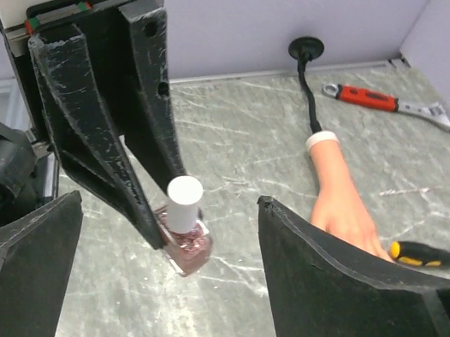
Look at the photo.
Of the two, the screwdriver @ column 411, row 252 and the white cap @ column 184, row 187, which one is farther back? The screwdriver.
Could a parallel gripper set to 3 centimetres close around the white cap @ column 184, row 187? Write 1 for yes and 0 for no. 1
